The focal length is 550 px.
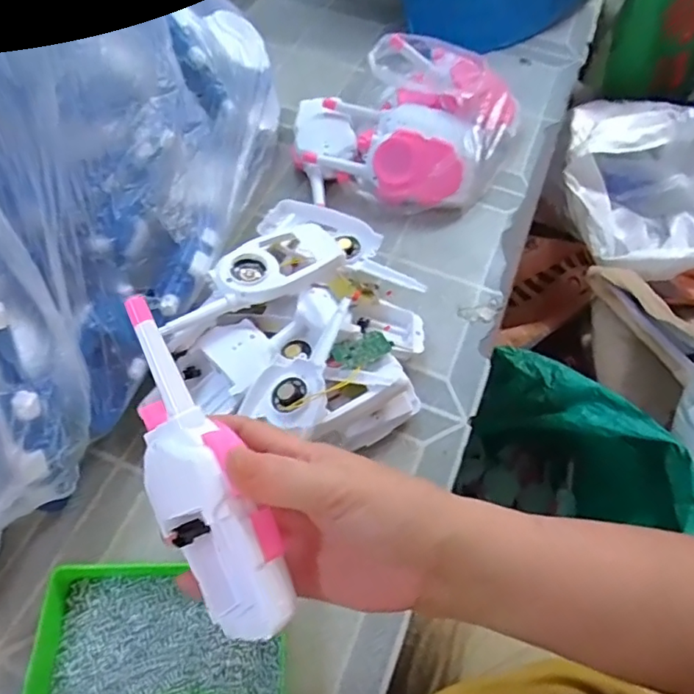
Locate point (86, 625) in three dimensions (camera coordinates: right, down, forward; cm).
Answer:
(-16.5, 17.6, 34.4)

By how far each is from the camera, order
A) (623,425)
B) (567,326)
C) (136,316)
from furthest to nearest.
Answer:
(567,326), (623,425), (136,316)

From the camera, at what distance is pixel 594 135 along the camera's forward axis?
924mm

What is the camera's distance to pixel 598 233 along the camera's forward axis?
0.92 metres

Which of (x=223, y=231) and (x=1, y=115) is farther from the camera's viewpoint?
(x=223, y=231)

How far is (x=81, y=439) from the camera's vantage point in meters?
0.35

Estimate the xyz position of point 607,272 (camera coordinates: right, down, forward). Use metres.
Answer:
(0.407, -0.116, 0.851)

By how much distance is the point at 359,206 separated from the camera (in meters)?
0.55

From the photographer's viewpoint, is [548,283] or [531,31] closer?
[531,31]

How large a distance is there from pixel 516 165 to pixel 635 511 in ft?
2.05

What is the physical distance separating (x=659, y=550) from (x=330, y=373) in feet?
0.78

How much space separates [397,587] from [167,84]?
1.388 ft

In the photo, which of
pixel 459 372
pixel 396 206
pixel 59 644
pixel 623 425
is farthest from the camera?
pixel 623 425

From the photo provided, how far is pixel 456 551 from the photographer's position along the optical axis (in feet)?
0.88

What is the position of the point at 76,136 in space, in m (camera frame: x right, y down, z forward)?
(-0.191, -0.149, 0.385)

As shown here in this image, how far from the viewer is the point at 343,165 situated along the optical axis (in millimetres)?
549

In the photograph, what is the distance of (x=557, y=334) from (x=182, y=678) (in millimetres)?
876

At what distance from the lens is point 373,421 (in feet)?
1.37

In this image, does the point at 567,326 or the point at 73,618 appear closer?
the point at 73,618

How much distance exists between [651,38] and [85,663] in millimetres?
1273

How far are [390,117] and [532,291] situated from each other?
0.62 m

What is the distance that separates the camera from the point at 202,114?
487 mm

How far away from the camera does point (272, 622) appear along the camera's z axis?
9.63 inches
